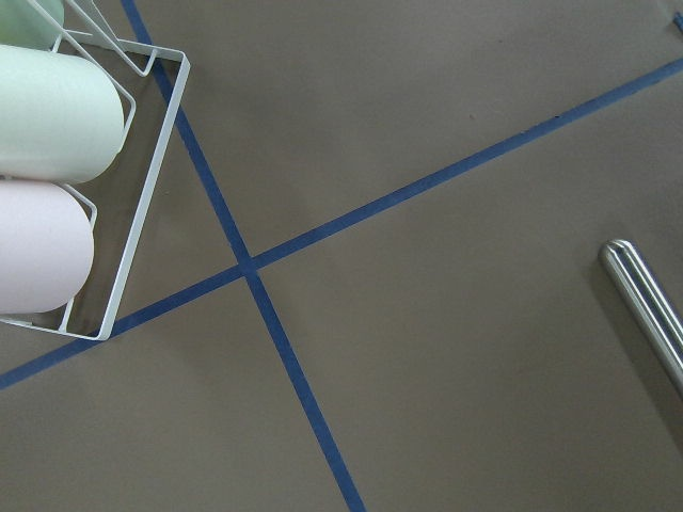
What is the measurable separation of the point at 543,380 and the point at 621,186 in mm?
160

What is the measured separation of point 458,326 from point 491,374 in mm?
40

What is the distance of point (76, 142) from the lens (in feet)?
0.877

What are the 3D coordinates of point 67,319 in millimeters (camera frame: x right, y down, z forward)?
(-193, 43, 349)

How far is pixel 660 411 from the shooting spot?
34.2cm

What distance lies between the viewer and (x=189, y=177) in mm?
378

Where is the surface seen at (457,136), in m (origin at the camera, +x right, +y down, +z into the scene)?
(0.089, -0.095, 0.384)

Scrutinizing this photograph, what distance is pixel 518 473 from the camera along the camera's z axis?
1.096 ft

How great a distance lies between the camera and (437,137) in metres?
0.384

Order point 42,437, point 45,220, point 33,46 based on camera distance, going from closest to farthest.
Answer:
1. point 45,220
2. point 33,46
3. point 42,437

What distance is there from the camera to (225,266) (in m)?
0.364

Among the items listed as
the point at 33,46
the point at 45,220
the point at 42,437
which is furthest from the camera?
the point at 42,437

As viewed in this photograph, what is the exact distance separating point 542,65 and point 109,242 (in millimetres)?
363

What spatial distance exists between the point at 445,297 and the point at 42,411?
0.294 metres

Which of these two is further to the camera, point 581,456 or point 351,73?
point 351,73

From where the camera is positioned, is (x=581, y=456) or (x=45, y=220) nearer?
(x=45, y=220)

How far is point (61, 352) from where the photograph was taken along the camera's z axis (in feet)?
1.153

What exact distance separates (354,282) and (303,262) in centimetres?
4.0

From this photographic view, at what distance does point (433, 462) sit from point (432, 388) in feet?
0.159

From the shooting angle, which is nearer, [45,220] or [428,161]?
[45,220]

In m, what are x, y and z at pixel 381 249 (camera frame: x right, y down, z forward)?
(0.029, -0.007, 0.366)

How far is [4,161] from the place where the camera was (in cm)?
24.1

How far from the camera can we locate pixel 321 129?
386 millimetres
